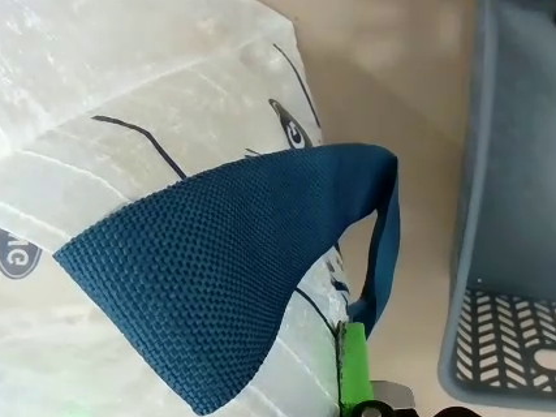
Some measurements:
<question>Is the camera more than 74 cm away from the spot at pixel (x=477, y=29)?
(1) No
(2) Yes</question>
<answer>(1) No</answer>
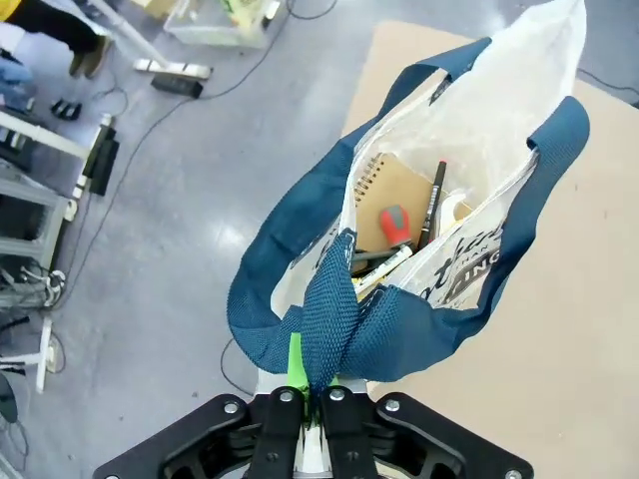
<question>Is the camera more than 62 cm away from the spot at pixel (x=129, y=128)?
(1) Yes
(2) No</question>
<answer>(1) Yes</answer>
